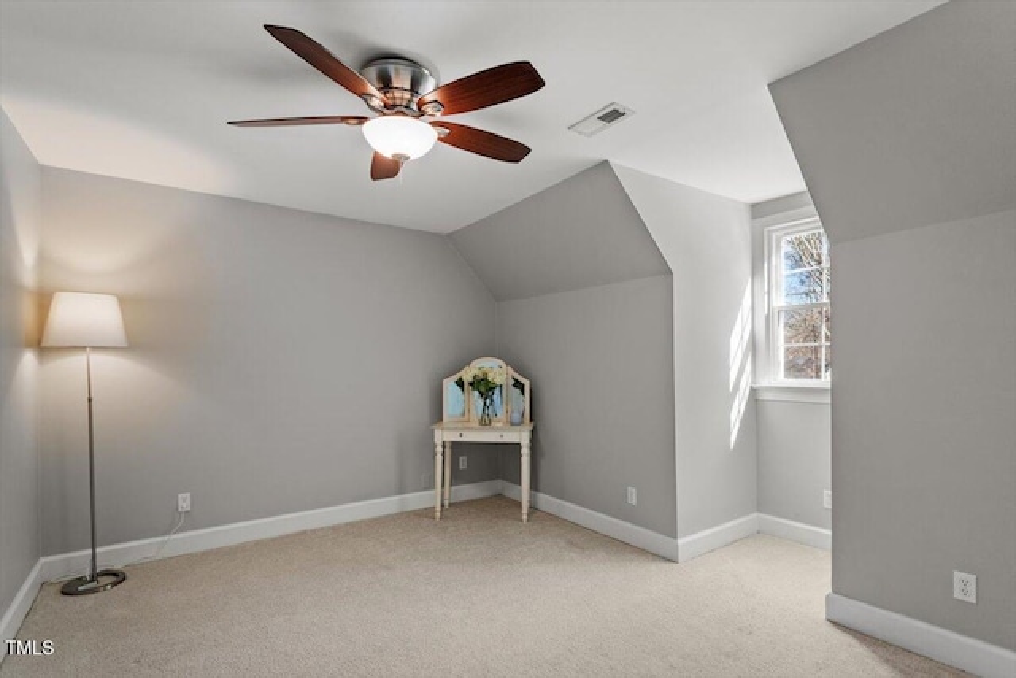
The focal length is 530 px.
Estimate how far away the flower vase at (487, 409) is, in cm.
435.5
